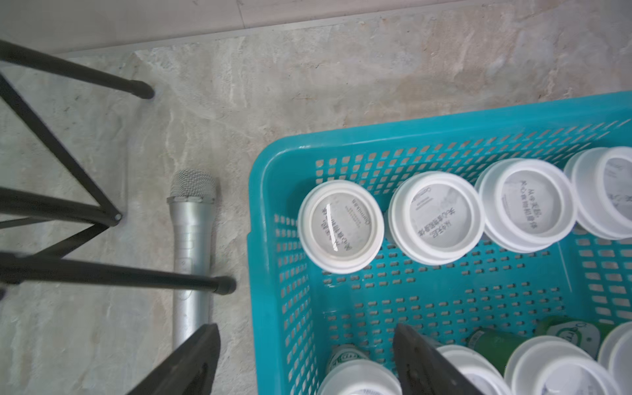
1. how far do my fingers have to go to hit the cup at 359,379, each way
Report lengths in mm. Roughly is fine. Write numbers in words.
Right thirty-seven millimetres, down ninety-one millimetres and forward twenty-eight millimetres
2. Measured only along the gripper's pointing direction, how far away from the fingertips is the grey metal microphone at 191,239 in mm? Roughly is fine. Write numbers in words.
One hundred twenty millimetres
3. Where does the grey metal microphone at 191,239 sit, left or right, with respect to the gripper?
Left
